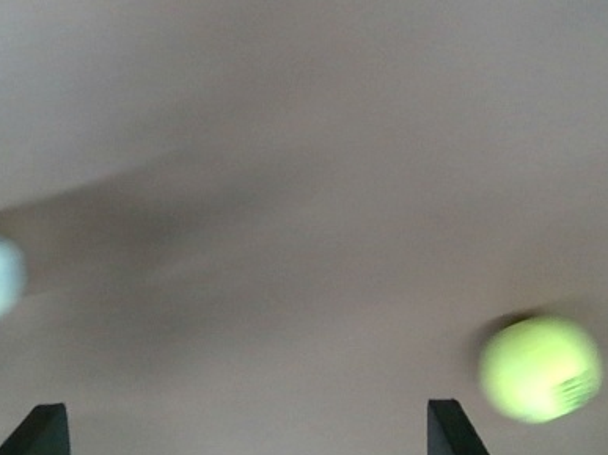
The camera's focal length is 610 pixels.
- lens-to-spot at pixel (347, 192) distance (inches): 16.2
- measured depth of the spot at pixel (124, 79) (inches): 15.1
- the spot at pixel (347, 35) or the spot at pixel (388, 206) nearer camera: spot at pixel (347, 35)
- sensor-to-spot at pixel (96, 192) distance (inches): 16.7
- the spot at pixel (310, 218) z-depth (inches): 16.7
